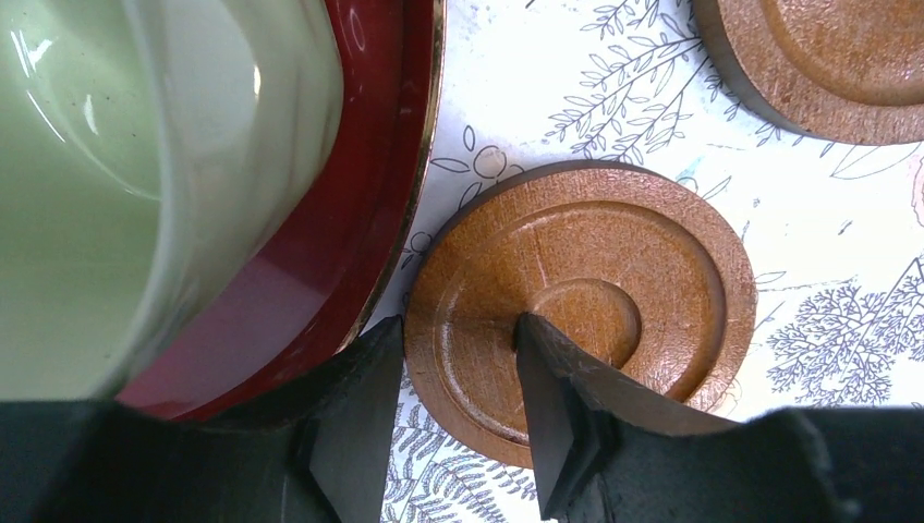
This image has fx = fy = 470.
The separation between the fingertips and the round red tray at (290, 311) measures 5.2cm.
The left/right gap between the gripper fingers and the pale green ceramic cup at (117, 114) measures 8.7cm to the left.
The reddish-brown coaster at (819, 60) sits 11.9cm from the gripper's fingertips.
Right now, the lighter tan round wooden coaster at (588, 244) is 4.8cm from the gripper tips.
Looking down the gripper's axis, the fingertips are behind the pale green ceramic cup at (117, 114) by 2.5cm.
